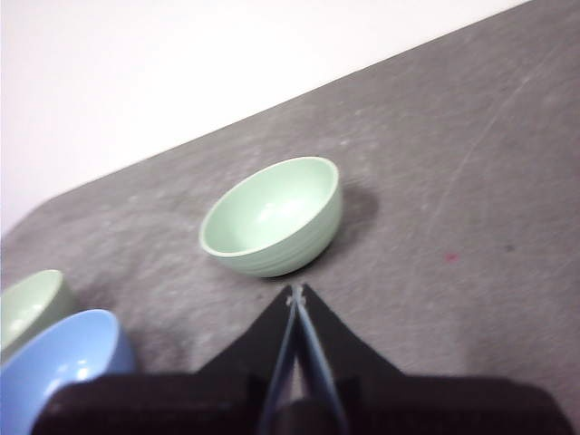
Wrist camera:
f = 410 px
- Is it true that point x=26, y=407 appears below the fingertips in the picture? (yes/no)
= Yes.
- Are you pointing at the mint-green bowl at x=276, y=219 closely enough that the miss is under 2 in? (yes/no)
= No.
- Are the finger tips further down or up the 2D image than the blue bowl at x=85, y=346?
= Up.
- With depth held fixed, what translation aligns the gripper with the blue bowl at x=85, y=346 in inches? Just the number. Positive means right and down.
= (-7.2, 6.4)
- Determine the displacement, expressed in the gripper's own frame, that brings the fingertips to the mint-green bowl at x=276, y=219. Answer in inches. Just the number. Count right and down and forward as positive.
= (-0.8, 3.0, 10.3)
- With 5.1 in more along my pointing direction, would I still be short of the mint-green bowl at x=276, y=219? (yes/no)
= Yes.
